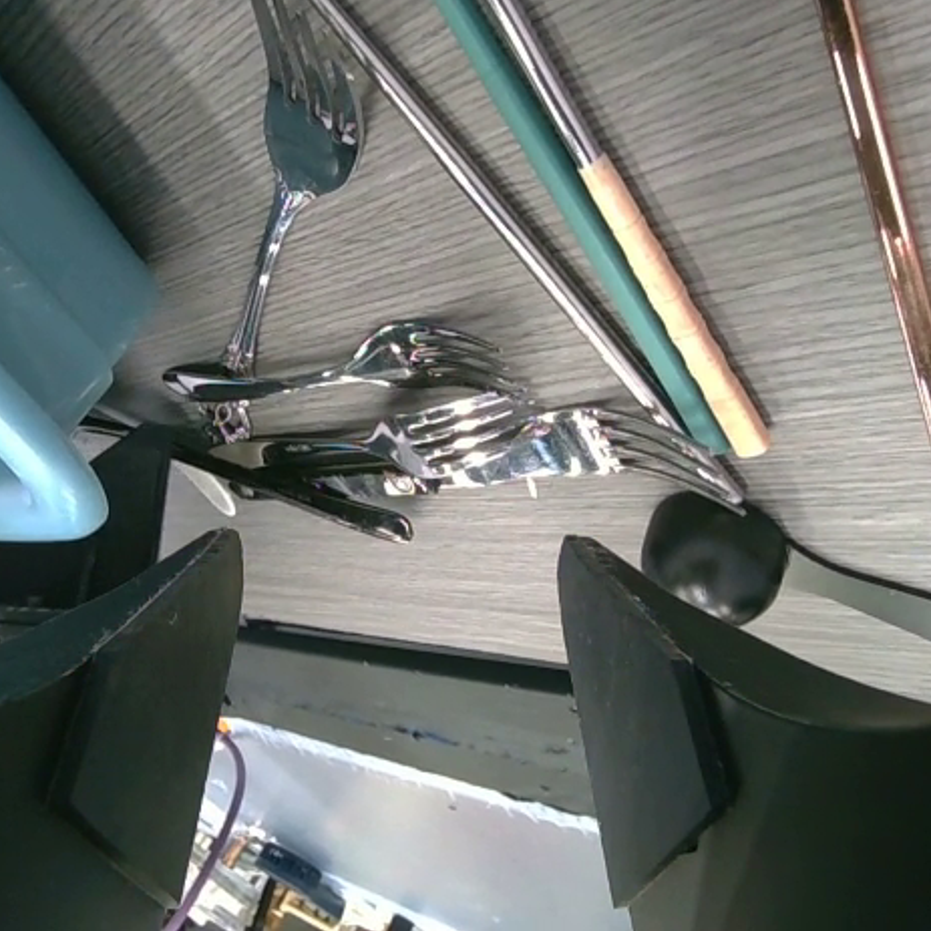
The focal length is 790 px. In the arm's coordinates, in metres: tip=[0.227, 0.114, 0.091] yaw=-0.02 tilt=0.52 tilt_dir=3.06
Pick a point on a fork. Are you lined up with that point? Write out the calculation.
Fork: at (312, 107)
Spot straight below the gripper: (559, 318)
Offset right in the image ~ -0.067 m
Offset up in the image ~ 0.040 m
Image right, in the arm's axes = (cos(yaw), sin(yaw)) = (cos(-0.02), sin(-0.02)) = (1.000, -0.020)
Image up, in the arm's axes = (-sin(yaw), cos(yaw)) = (0.020, 1.000)
Move = offset right * image right + offset up * image up = -0.067 * (1.000, -0.020) + 0.040 * (0.020, 1.000) = (-0.066, 0.041) m
Goal = tip + move = (0.227, 0.114) + (-0.066, 0.041) = (0.161, 0.155) m
Distance to move = sqrt((-0.066)**2 + 0.041**2) = 0.078 m
Lined up (within 0.02 m)? 0.078 >= 0.02, so no
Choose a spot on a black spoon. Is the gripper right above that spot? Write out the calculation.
Black spoon: at (722, 562)
Spot straight below the gripper: (559, 318)
Offset right in the image ~ 0.059 m
Offset up in the image ~ -0.047 m
Image right, in the arm's axes = (cos(yaw), sin(yaw)) = (cos(-0.02), sin(-0.02)) = (1.000, -0.020)
Image up, in the arm's axes = (-sin(yaw), cos(yaw)) = (0.020, 1.000)
Move = offset right * image right + offset up * image up = 0.059 * (1.000, -0.020) + (-0.047) * (0.020, 1.000) = (0.058, -0.048) m
Goal = tip + move = (0.227, 0.114) + (0.058, -0.048) = (0.285, 0.066) m
Distance to move = sqrt(0.058**2 + (-0.048)**2) = 0.075 m
Lined up (within 0.02 m)? 0.075 >= 0.02, so no
